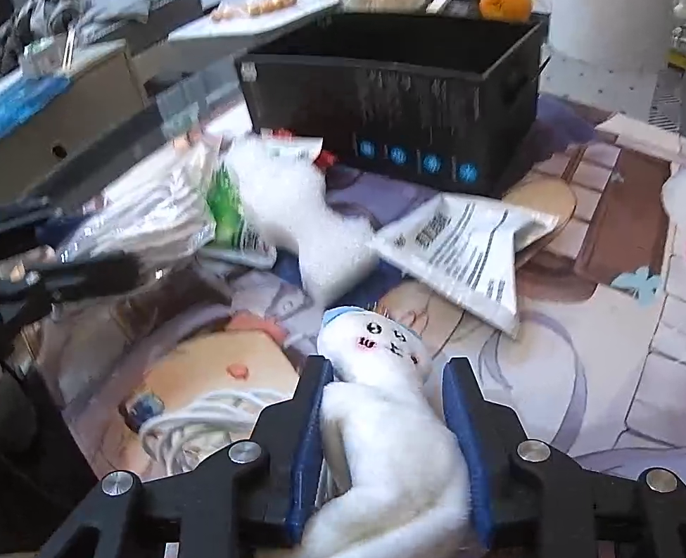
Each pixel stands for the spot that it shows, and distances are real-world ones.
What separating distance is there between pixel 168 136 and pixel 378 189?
0.239 m

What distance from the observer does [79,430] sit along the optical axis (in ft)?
0.567

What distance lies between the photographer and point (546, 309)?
174 millimetres

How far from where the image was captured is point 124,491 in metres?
0.069

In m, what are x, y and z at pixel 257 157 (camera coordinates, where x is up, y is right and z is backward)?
(0.063, -0.045, -0.216)

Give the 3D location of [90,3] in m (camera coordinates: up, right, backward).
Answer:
(1.328, -1.302, -1.548)

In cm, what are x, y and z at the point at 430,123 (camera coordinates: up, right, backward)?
(7.9, 4.3, -20.7)

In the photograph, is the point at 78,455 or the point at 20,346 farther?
the point at 20,346

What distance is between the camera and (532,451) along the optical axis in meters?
0.076

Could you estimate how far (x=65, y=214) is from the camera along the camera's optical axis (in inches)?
7.85

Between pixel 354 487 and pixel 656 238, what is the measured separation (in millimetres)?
206

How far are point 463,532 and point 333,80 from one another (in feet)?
0.731

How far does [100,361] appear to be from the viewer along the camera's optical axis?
199 millimetres

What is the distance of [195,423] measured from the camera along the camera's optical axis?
15.7cm

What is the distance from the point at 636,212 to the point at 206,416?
0.239 m

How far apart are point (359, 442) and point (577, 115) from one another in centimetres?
30.3

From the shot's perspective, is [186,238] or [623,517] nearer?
[623,517]

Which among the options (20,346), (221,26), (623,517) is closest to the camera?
(623,517)

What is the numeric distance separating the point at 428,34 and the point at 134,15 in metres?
1.801

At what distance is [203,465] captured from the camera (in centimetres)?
7.7

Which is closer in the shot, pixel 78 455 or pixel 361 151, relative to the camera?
pixel 78 455

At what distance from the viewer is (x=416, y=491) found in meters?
0.076

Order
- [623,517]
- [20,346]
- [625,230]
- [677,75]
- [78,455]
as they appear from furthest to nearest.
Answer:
[677,75] → [20,346] → [625,230] → [78,455] → [623,517]
